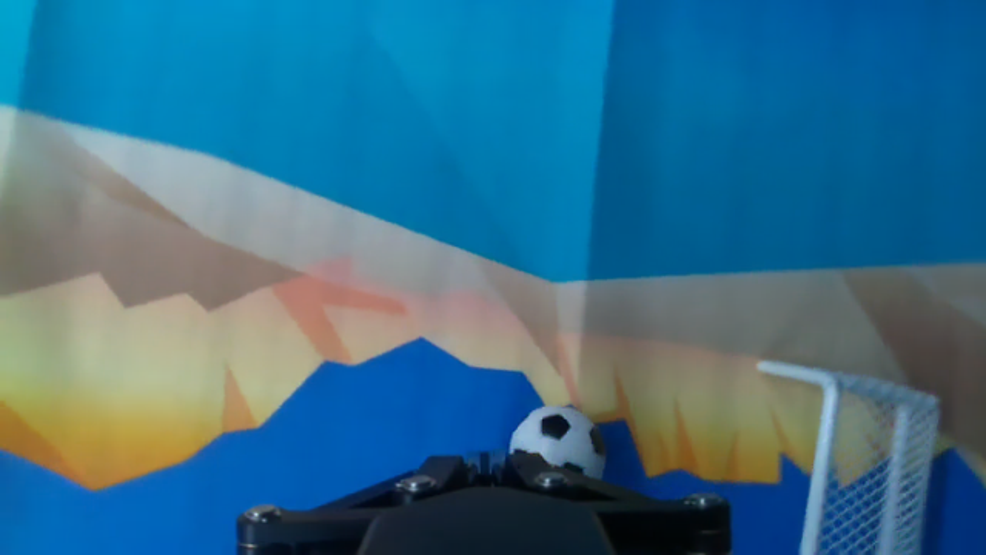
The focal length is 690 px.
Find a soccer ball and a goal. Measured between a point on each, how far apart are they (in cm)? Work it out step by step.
Soccer ball: pixel (556, 433), depth ≈ 25.8 cm
Goal: pixel (878, 424), depth ≈ 28.2 cm
Offset in the image plane ≈ 13.2 cm
Depth offset = 28.2 - 25.8 = 2.4 cm
Distance = √(offset in the image plane² + depth offset²) = √(13.2² + 2.4²) = 13.4 cm
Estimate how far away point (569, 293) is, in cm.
28.5
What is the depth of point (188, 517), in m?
0.278
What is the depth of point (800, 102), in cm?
29.3
